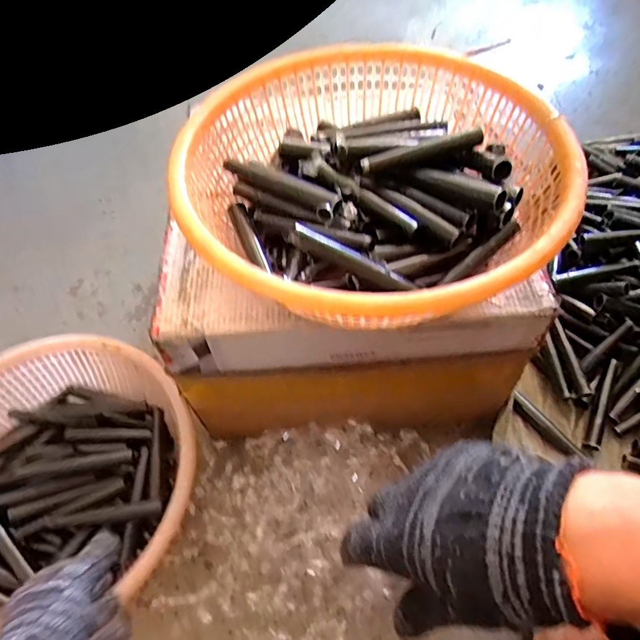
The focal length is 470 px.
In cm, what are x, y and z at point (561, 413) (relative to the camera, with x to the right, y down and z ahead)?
(37.9, 14.7, 74.3)

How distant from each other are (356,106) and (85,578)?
0.591 m

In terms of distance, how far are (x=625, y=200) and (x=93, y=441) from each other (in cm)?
100.7

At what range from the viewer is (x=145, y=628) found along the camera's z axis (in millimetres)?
618

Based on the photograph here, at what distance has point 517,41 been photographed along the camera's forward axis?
1.263 meters

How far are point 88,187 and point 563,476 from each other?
1.168 metres

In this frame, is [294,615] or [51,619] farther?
[294,615]

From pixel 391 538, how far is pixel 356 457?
40.9 centimetres

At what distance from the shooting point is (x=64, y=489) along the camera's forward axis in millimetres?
658

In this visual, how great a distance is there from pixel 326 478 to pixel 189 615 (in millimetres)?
250

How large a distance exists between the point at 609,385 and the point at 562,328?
111 mm

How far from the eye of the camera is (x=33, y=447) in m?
0.698

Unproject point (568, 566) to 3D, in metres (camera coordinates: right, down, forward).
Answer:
(0.098, 0.097, 0.186)

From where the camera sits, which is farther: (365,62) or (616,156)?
(616,156)

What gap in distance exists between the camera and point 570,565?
18.6 cm

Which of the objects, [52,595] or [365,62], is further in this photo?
[365,62]

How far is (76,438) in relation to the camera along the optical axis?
0.694 m

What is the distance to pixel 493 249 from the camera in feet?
1.673

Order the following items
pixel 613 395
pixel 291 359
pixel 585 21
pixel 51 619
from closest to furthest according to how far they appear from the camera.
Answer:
pixel 51 619 → pixel 291 359 → pixel 613 395 → pixel 585 21

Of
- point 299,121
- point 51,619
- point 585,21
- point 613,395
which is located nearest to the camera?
point 51,619

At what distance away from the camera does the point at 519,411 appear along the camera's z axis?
0.738 metres

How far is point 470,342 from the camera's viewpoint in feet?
1.828

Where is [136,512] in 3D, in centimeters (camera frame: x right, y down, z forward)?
(-24.1, 25.4, 62.2)
